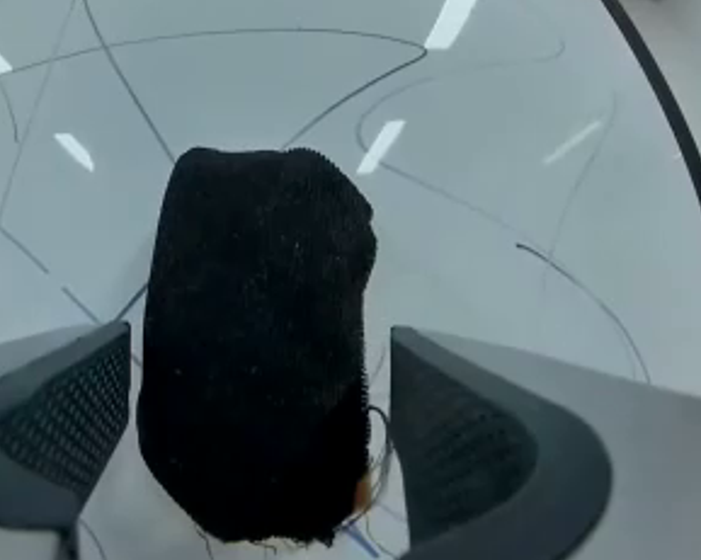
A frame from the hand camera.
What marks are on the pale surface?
The pale surface has thin, dark, curving lines on it.
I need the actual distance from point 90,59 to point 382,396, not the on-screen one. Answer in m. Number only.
0.230
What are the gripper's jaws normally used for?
Grasping and holding objects
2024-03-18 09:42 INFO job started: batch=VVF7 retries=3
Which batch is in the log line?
The batch in the log line is VVF7.
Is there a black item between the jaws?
Yes, a black item lies between the jaws.
